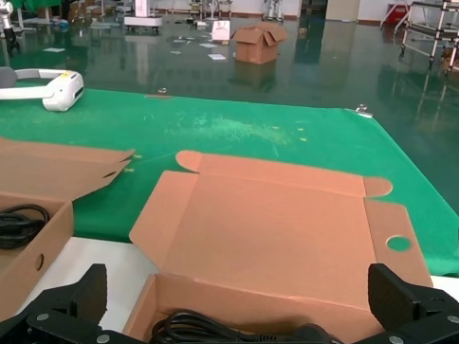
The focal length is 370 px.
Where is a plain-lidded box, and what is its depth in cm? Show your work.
Position in the image: (265, 246)
Opposite edges: (138, 245), (419, 249)
Size in pixels = sqrt((419 - 138)^2 + (249 - 245)^2) = 281 px
Actual size ≈ 30.4 cm
Distance from the camera = focal length * actual size / size in pixels = 370 * 30.4 / 281 = 40.0 cm
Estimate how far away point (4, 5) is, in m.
2.447
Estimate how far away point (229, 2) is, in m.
6.475
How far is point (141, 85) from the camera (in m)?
3.404
